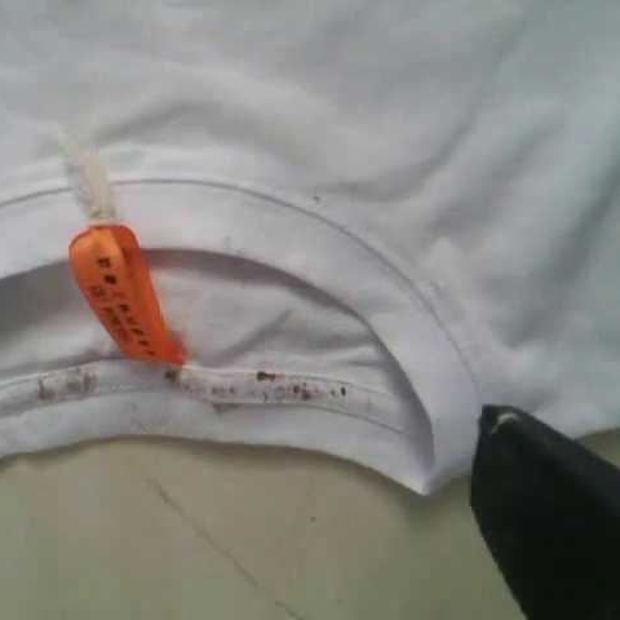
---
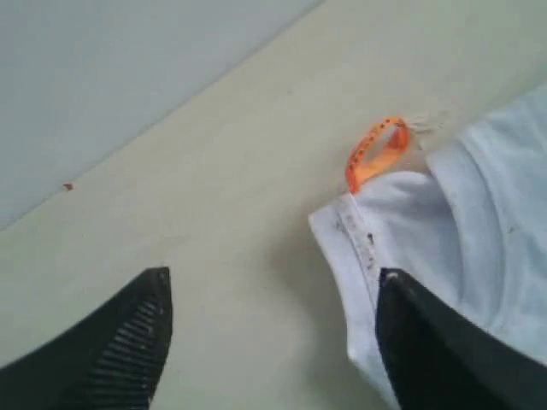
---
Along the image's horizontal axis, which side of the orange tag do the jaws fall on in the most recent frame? left
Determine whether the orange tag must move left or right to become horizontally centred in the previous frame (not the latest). right
